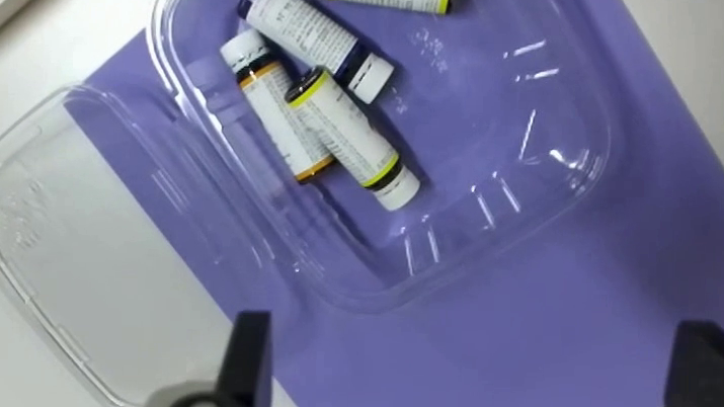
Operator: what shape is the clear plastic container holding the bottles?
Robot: It's roughly rectangular with rounded corners.
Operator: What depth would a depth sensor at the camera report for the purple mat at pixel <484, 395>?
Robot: The depth is 41.5 cm.
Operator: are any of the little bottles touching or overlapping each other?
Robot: Yes, some of the bottles are piled against each other.
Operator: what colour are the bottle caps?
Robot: white
